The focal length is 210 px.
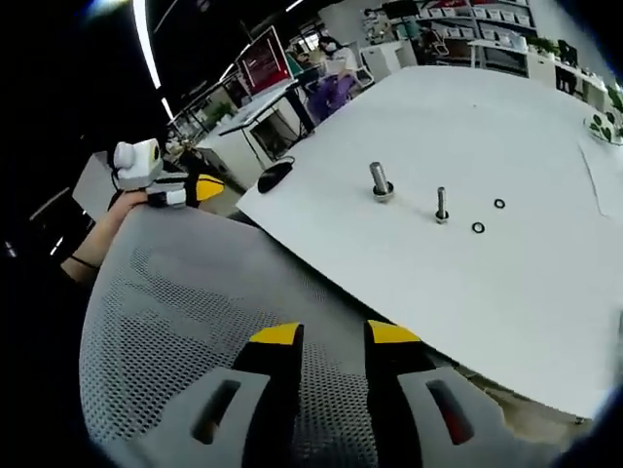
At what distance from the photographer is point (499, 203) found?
225 millimetres

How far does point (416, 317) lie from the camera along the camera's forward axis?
0.205 metres

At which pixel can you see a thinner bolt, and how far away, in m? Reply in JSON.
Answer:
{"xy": [441, 205], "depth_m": 0.236}

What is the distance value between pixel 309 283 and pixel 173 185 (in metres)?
0.279

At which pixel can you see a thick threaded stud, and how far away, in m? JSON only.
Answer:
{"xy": [379, 181], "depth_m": 0.300}

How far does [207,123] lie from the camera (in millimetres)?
3789

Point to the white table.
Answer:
[506, 283]

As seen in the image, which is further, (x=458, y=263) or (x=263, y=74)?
(x=263, y=74)

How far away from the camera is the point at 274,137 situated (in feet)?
8.321

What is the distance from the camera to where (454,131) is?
360mm

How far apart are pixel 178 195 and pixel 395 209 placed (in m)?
0.351

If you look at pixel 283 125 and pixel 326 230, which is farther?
pixel 283 125

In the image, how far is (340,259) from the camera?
299mm

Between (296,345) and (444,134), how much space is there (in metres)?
0.486

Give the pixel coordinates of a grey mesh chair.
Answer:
(165, 322)

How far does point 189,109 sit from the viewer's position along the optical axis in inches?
132.51

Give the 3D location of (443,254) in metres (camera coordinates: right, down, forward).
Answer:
(0.153, 0.028, 0.232)

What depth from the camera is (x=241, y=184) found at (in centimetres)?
226.9

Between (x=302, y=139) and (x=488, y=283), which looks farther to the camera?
(x=302, y=139)

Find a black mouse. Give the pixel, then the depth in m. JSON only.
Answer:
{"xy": [275, 175], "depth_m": 0.516}

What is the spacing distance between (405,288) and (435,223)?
105 mm

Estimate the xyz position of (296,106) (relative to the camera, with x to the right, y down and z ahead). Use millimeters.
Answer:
(-127, -578, 810)
